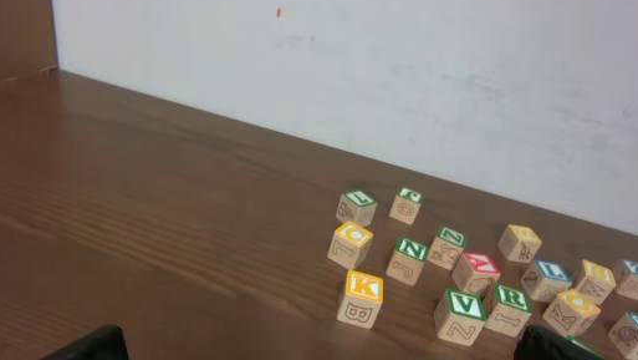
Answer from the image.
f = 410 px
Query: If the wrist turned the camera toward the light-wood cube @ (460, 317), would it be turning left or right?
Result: right
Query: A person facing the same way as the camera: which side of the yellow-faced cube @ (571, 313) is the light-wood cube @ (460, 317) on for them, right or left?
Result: left
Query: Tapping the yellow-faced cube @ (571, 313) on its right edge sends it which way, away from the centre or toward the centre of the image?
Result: toward the centre
